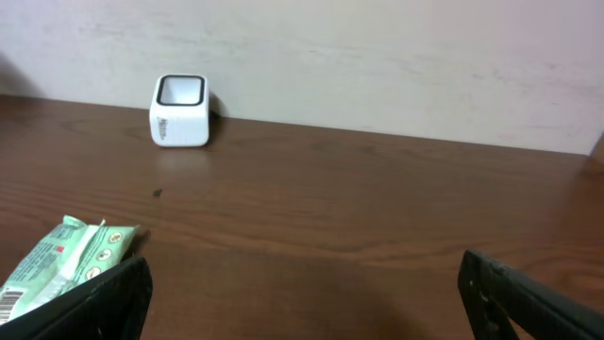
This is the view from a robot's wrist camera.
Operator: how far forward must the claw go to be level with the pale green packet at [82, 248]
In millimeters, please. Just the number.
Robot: 141
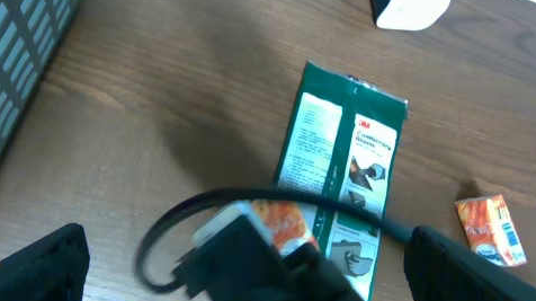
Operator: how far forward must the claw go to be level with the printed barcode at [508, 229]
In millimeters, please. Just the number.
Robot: 235
